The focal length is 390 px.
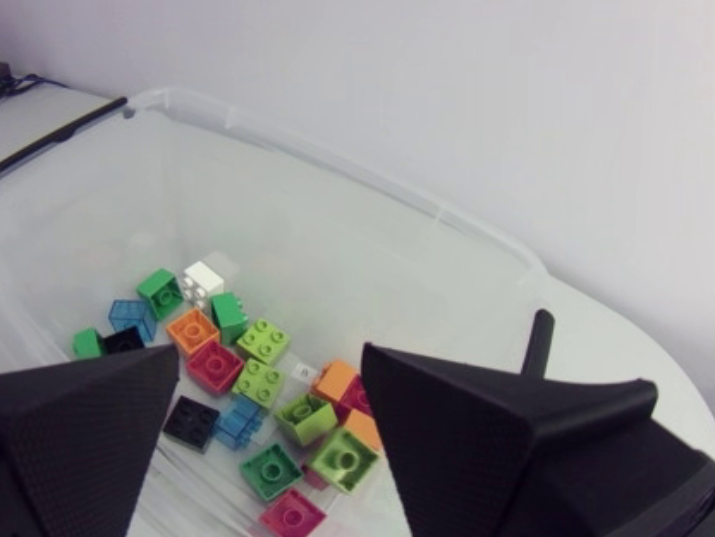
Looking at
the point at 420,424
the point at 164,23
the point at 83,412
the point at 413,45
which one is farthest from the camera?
the point at 164,23

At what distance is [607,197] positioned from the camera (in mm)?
393

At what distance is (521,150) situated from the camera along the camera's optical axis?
15.55 inches

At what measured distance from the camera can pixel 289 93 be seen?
431 mm

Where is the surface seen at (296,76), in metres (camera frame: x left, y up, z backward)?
(0.063, 0.222, -0.412)

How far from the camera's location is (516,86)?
13.89 inches

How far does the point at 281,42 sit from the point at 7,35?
658 mm

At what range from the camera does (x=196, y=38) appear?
0.41 meters

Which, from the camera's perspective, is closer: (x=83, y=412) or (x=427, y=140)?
(x=83, y=412)

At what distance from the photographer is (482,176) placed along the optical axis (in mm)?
421

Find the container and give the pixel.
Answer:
(67,221)

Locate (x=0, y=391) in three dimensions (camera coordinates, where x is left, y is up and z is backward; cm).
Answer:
(5.5, -2.1, -4.0)

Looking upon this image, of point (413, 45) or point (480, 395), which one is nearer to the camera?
point (480, 395)

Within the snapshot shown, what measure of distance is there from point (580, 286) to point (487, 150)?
21.5cm

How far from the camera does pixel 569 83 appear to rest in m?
0.33

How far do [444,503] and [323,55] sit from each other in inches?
17.25

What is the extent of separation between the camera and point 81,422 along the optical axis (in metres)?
0.05

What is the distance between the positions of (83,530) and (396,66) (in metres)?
0.44
